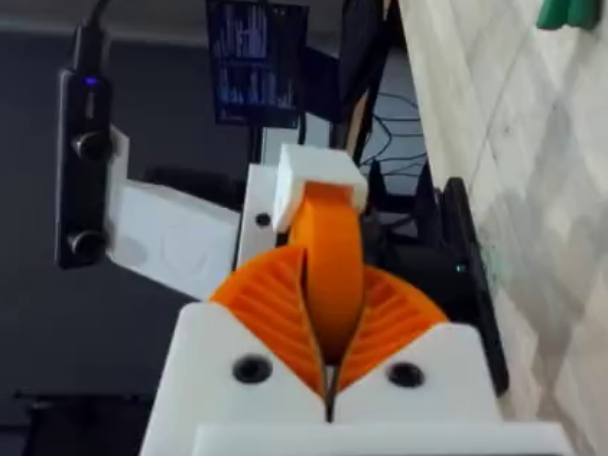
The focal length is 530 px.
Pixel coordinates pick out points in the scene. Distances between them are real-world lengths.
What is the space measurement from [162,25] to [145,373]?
208.9cm

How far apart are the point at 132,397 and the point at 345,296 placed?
1740 mm

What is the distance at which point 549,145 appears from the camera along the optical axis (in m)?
0.34

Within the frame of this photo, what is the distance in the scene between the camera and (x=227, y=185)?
15.35 inches

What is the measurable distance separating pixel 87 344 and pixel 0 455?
0.43m

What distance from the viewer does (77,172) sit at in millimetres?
318

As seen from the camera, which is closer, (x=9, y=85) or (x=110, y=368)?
(x=110, y=368)

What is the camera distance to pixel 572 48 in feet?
1.04

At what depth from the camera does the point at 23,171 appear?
96.12 inches

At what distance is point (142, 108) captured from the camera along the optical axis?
2880 mm

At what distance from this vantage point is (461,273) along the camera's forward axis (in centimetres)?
41.6

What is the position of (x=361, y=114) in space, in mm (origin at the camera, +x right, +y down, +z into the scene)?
(175, -344, 1595)

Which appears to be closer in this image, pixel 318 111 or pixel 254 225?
pixel 254 225

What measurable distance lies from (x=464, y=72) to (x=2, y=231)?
2.25 m

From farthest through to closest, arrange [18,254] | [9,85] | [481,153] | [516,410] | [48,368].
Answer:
[9,85]
[18,254]
[48,368]
[481,153]
[516,410]

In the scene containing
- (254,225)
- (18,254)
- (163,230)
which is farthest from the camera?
(18,254)

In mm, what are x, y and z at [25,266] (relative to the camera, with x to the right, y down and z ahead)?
(-1122, 154, 2150)

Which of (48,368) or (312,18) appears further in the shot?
(312,18)

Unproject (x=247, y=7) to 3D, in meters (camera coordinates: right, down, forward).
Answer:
(-0.195, -0.765, 1.829)

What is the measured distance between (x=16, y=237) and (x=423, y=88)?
2089 millimetres

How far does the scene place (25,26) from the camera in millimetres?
2982

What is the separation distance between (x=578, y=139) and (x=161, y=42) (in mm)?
3225

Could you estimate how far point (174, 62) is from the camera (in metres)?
3.13
